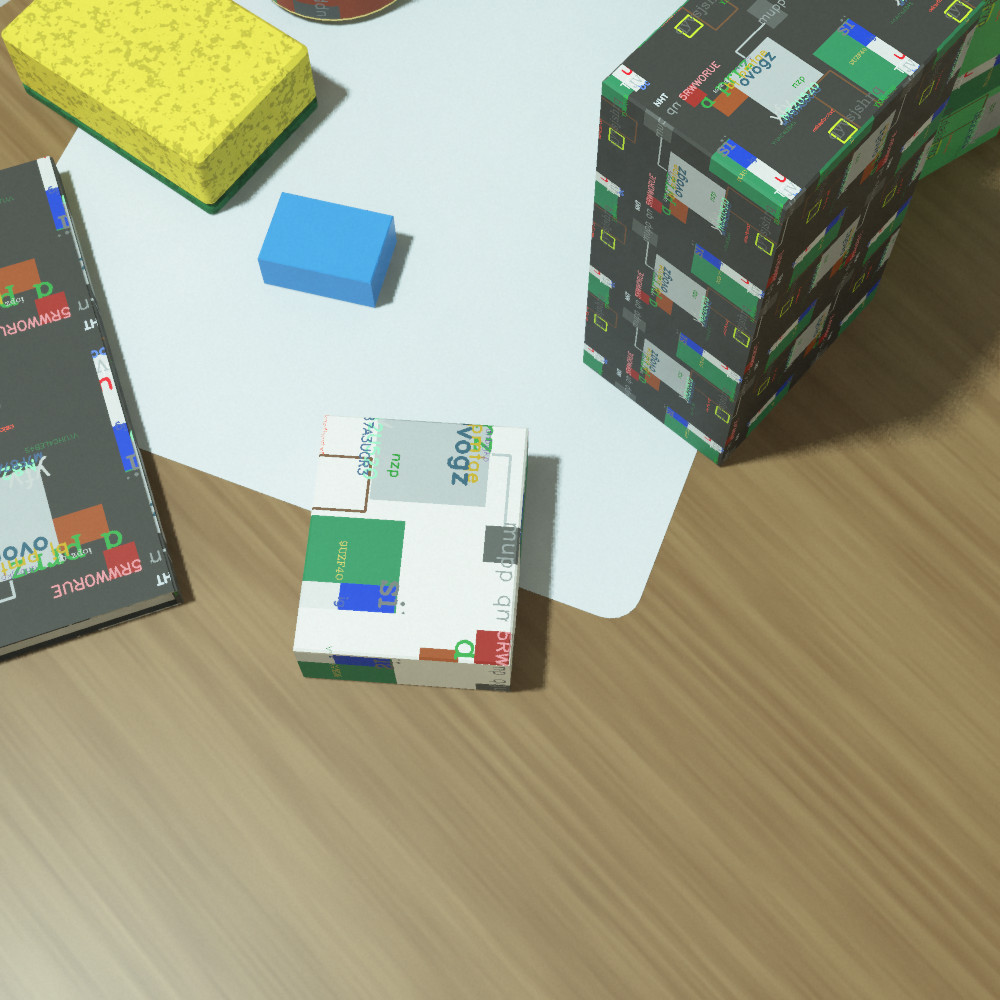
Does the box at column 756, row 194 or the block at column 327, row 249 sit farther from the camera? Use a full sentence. Between the box at column 756, row 194 and the block at column 327, row 249, the object deeper in the scene is the block.
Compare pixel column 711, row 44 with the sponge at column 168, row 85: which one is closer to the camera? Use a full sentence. Comparing how far pixel column 711, row 44 and the sponge at column 168, row 85 are from the camera, the nearer is pixel column 711, row 44.
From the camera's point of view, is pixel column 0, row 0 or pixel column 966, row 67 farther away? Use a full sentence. Out of pixel column 966, row 67 and pixel column 0, row 0, the one further from the camera is pixel column 0, row 0.
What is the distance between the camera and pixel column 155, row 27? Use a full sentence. Along the camera's viewing axis, pixel column 155, row 27 is 0.646 m out.
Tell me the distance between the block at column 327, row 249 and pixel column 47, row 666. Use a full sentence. Measured in 3D, the distance from the block at column 327, row 249 to pixel column 47, row 666 is 0.183 m.
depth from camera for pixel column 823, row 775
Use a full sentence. Pixel column 823, row 775 lies at roughly 0.566 m from the camera.
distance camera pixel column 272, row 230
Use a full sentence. The camera is separated from pixel column 272, row 230 by 0.631 m.
